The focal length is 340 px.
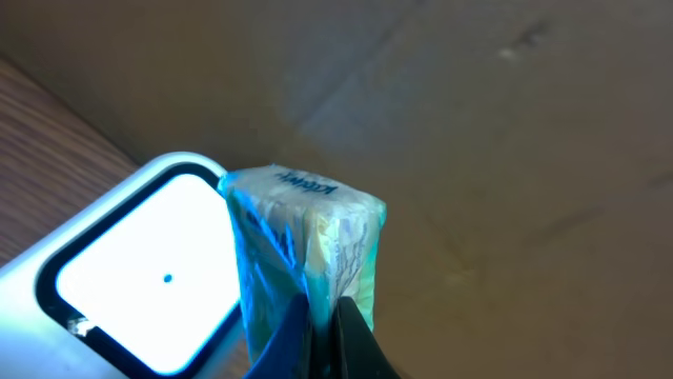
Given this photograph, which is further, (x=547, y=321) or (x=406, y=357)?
(x=406, y=357)

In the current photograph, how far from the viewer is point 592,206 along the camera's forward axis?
182mm

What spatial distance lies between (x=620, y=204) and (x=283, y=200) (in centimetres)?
18.5

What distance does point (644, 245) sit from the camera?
18.7cm

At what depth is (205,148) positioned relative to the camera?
0.233 m

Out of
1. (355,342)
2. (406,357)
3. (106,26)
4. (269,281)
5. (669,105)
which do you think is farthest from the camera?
(406,357)

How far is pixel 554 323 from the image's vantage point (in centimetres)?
23.6

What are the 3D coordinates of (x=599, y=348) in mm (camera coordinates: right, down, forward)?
(188, 114, 239)

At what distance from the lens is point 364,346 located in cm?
6.5

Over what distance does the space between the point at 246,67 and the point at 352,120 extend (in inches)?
2.65

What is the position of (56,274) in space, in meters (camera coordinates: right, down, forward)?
(-0.106, 0.033, 0.129)

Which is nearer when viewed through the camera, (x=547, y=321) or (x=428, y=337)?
(x=547, y=321)

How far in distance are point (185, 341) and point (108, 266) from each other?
0.044m

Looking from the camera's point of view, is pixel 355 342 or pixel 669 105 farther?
pixel 669 105

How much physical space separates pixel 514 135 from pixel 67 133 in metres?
0.280

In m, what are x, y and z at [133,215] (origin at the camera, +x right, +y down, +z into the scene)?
(-0.088, 0.012, 0.148)

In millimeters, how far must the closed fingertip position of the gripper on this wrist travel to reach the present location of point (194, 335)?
82

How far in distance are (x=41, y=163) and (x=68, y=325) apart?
138 millimetres

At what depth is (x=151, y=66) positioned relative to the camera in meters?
0.210

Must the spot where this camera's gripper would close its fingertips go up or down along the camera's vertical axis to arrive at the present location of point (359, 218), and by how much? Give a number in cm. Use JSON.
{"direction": "up", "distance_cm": 2.7}

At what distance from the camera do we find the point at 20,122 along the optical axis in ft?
0.708

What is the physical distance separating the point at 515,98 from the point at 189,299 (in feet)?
0.580

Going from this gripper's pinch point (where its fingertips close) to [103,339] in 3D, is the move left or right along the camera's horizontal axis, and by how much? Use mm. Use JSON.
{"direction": "left", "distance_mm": 87}

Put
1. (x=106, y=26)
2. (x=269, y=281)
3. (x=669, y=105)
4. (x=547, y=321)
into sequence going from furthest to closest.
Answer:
1. (x=547, y=321)
2. (x=106, y=26)
3. (x=669, y=105)
4. (x=269, y=281)

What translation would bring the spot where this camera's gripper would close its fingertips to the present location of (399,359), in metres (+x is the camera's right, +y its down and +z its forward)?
(0.060, 0.120, 0.212)

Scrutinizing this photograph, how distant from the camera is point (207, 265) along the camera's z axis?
0.157 metres

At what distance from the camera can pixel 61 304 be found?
125mm
